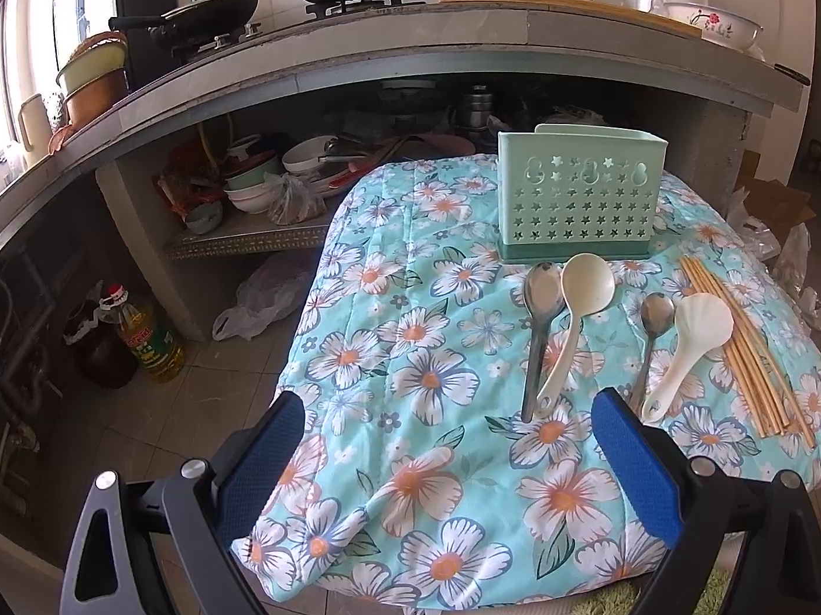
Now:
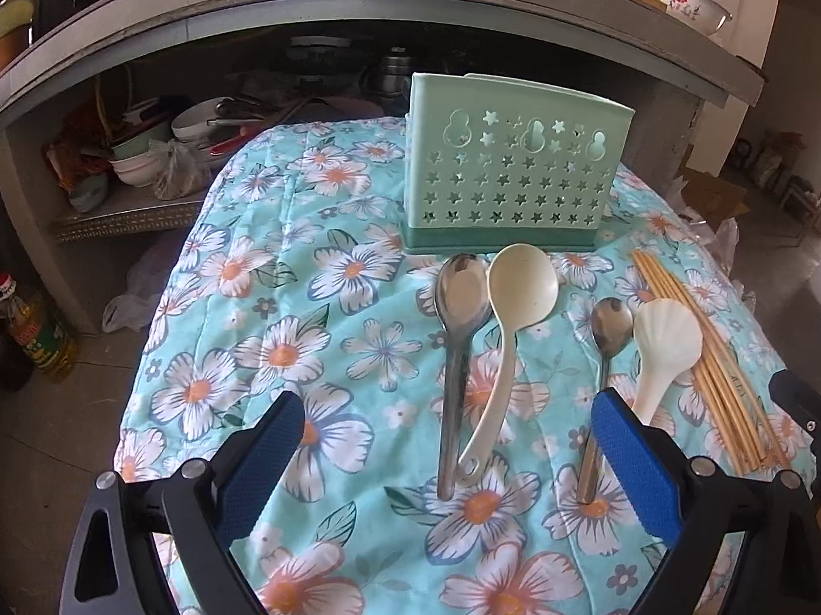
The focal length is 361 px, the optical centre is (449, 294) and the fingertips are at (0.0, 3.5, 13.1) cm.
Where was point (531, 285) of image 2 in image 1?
[593, 284]
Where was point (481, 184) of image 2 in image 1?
[554, 210]
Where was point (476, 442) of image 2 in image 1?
[549, 386]
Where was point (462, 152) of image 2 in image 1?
[538, 187]
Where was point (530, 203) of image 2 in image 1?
[593, 222]
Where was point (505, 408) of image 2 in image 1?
[569, 367]
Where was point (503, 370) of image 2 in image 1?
[569, 341]
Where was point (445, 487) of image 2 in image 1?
[526, 415]
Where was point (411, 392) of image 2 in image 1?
[506, 356]
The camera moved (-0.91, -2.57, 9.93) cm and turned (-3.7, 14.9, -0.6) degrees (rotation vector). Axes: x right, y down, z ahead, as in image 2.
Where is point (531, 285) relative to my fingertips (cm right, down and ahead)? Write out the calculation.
Match in image 1: (593, 284)
Lens distortion: too large to triangulate
Depth ≈ 26.8 cm
Right of the camera = (x - centre x) × depth / focal length = (531 - 449) × 26.8 / 361 = 6.1 cm
Down from the camera = (y - centre y) × depth / focal length = (285 - 294) × 26.8 / 361 = -0.7 cm
Offset = (right, down, depth) - fingertips = (6.1, -0.7, 26.8) - (0.0, 3.5, 13.1) = (6.1, -4.2, 13.7) cm
If I closed now, would that point be between the fingertips? no
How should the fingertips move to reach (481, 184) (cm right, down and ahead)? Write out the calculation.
Match in image 1: (554, 210)
Lens distortion: too large to triangulate
Depth ≈ 27.3 cm
Right of the camera ≈ 2.5 cm
Down from the camera ≈ -8.7 cm
Offset = (right, down, depth) - fingertips = (2.5, -8.7, 27.3) - (0.0, 3.5, 13.1) = (2.5, -12.2, 14.2) cm
If I closed now, would that point be between the fingertips? no
